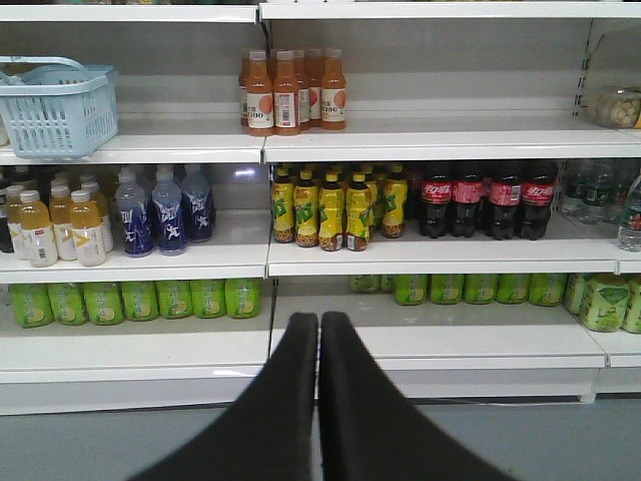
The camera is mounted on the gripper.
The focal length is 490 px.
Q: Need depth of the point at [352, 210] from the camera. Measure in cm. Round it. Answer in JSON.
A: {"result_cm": 109}
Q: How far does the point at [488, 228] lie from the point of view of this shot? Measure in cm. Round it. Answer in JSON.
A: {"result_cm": 117}
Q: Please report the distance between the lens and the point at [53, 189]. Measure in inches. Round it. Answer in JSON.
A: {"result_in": 48}
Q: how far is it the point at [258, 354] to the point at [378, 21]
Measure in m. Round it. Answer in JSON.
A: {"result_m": 0.92}
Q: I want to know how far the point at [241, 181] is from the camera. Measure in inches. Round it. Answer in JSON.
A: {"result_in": 52}
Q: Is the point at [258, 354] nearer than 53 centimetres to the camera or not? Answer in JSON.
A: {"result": false}
